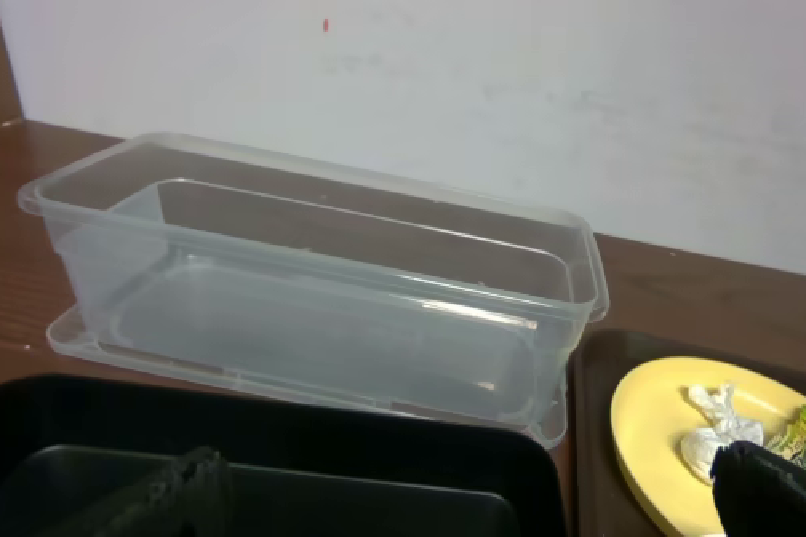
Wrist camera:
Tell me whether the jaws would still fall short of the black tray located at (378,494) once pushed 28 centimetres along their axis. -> No.
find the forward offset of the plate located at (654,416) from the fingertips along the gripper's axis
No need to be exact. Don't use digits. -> Twenty-one centimetres.
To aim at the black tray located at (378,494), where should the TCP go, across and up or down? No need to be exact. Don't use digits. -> Five centimetres left; fourteen centimetres down.
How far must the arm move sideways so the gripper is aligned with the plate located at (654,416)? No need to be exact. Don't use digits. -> Thirteen centimetres right.
